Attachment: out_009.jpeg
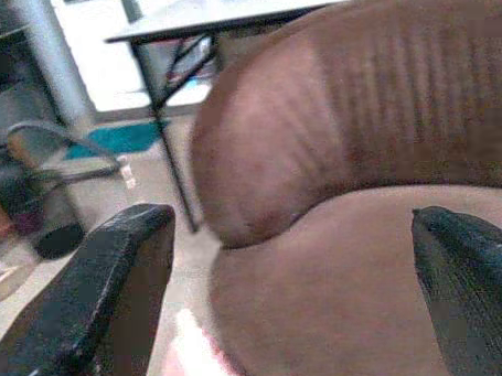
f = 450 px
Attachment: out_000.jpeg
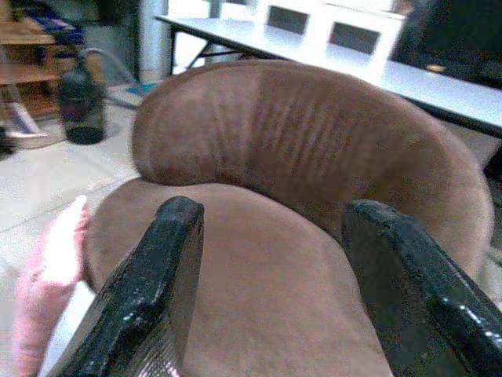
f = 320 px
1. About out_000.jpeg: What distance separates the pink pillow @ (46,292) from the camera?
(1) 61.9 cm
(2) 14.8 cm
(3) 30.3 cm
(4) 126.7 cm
(1) 61.9 cm
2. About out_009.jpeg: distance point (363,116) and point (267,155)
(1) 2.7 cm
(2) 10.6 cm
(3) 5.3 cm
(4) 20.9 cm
(4) 20.9 cm
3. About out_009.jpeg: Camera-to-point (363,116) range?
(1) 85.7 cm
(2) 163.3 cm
(1) 85.7 cm
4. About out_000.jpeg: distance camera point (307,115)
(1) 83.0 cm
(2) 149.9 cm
(1) 83.0 cm
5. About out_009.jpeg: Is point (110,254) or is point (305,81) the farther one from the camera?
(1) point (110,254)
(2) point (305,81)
(2) point (305,81)
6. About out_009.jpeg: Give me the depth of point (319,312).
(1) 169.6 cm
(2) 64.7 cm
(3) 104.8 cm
(2) 64.7 cm
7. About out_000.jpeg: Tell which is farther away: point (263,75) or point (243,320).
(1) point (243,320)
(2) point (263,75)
(2) point (263,75)
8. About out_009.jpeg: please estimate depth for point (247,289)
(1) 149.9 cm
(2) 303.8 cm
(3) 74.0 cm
(3) 74.0 cm
